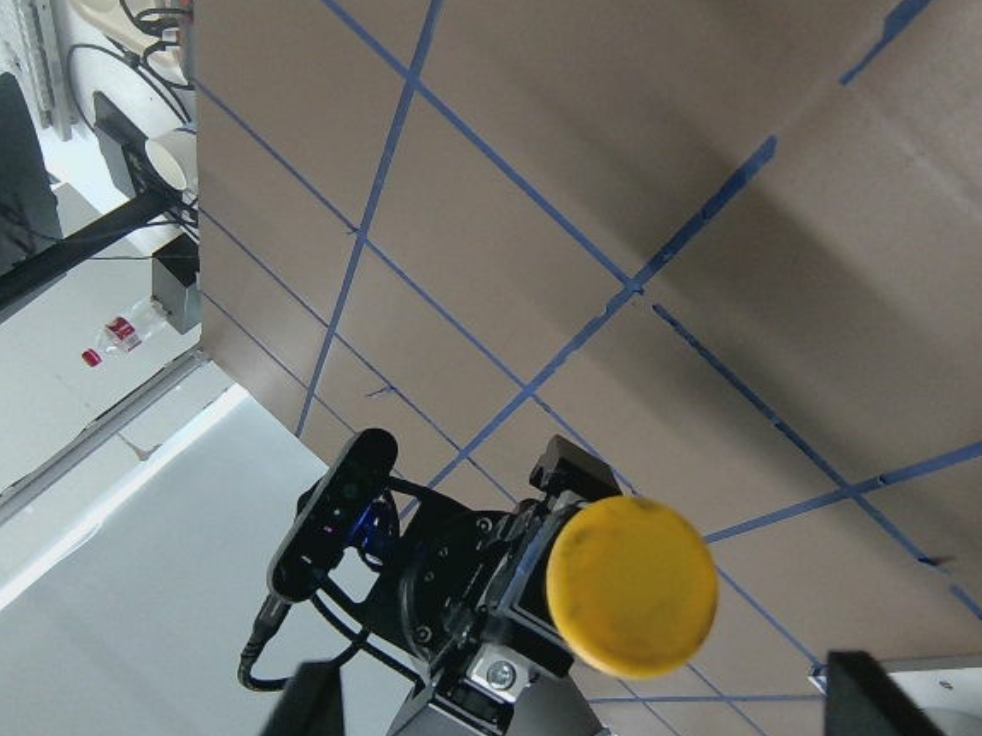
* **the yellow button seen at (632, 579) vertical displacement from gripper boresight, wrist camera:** 1.2 cm up
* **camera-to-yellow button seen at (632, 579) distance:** 17.9 cm
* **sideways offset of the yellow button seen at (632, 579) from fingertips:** 1.3 cm to the right
